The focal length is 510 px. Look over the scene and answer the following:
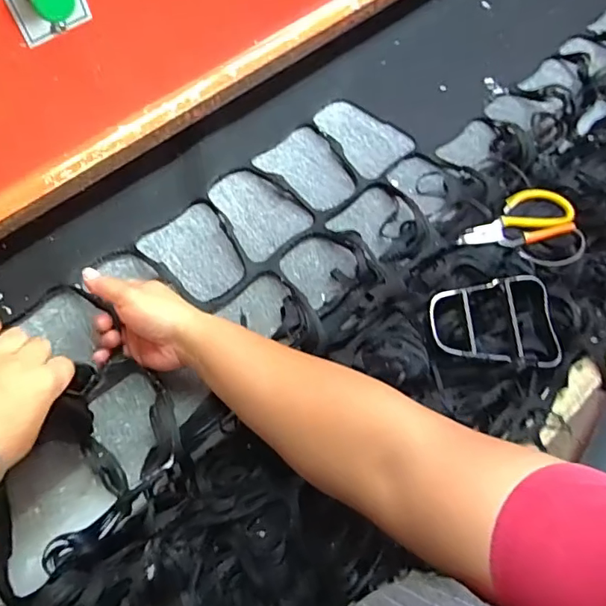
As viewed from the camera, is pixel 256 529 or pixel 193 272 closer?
pixel 256 529

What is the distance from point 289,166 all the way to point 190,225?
145 millimetres

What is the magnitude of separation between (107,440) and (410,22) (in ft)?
2.228

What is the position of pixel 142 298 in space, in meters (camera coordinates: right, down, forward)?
(-0.145, -0.004, 0.462)

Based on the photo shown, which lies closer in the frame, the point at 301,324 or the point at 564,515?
the point at 564,515

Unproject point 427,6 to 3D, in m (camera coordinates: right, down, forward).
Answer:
(0.181, -0.432, 0.741)

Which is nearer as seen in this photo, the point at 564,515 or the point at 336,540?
the point at 564,515

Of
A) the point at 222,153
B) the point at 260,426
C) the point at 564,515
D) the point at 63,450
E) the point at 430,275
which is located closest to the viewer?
the point at 564,515

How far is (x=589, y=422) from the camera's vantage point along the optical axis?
137.8cm

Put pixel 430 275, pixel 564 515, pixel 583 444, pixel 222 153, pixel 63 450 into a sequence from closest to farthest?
pixel 564 515 → pixel 63 450 → pixel 430 275 → pixel 222 153 → pixel 583 444

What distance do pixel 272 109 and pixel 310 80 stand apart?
0.071 m

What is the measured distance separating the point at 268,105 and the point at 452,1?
34.0cm

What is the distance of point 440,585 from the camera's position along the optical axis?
0.952 feet

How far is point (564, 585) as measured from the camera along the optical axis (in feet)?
0.748

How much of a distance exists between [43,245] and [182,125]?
0.205 metres

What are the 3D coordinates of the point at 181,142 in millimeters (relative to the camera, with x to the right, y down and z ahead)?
(-151, -200, 632)

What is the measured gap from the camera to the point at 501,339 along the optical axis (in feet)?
1.811

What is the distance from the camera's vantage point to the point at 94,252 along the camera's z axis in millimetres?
564

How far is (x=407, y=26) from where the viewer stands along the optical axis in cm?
72.4

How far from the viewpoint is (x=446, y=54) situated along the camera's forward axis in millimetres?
704

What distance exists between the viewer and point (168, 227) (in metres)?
0.593

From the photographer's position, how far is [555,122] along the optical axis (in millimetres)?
651

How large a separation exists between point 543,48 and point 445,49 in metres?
0.146
